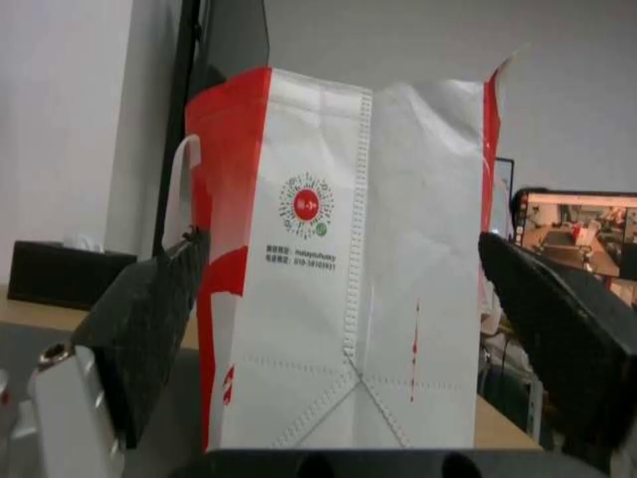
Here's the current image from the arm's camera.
Which has the larger distance to the camera, the spot at (x=231, y=209) or the spot at (x=606, y=274)? the spot at (x=606, y=274)
Point to the bag, then give the depth in inches. (x=346, y=265), 10.5 inches
From this vantage point, how far off is the round logo? In inches, please. 10.9 inches
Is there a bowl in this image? no
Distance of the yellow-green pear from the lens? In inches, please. no yellow-green pear in view
For this image, is the spot at (x=528, y=219) less than 120 inches away from the camera? yes
